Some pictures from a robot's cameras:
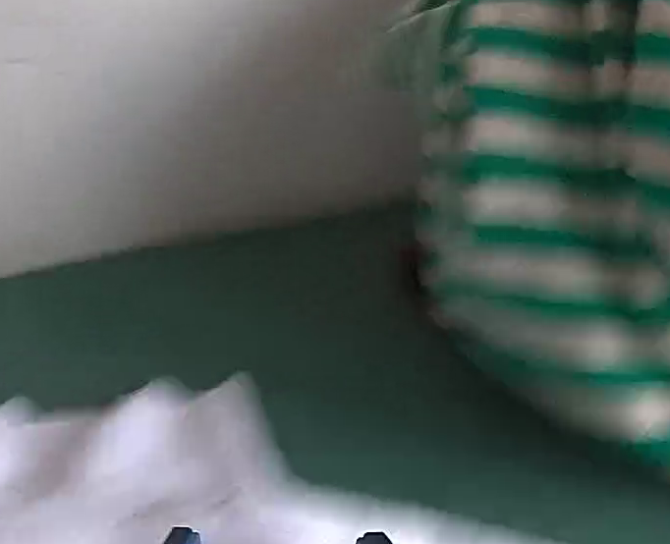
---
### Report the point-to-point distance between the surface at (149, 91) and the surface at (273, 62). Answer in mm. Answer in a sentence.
I'd say 66 mm.

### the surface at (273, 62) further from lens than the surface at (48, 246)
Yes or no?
No.

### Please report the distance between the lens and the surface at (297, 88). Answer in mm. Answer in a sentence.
The depth is 344 mm.

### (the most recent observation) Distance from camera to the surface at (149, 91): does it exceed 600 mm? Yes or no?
No.

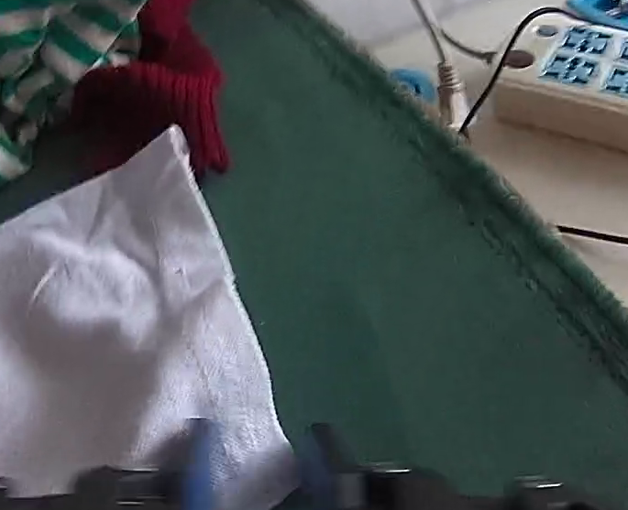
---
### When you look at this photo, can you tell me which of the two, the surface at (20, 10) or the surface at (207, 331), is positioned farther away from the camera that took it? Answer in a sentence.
The surface at (20, 10), it's more distant.

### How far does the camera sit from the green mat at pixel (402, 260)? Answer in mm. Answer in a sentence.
I'd say 198 mm.

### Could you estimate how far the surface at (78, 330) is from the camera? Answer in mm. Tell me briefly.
Around 201 mm.

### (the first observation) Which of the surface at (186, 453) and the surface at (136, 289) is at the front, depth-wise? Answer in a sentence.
It looks like the surface at (186, 453) is nearer.

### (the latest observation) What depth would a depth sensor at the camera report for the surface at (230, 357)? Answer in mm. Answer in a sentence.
It's 181 mm away.

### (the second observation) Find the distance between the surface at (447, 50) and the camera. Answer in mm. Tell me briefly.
472 mm or so.

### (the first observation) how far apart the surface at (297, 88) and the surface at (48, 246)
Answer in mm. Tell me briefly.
Looks like 182 mm.

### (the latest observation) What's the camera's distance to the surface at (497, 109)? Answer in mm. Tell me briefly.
Depth: 405 mm.

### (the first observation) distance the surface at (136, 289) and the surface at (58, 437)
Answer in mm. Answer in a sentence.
It comes to 121 mm.

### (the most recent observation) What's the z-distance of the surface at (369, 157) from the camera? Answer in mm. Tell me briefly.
Around 231 mm.

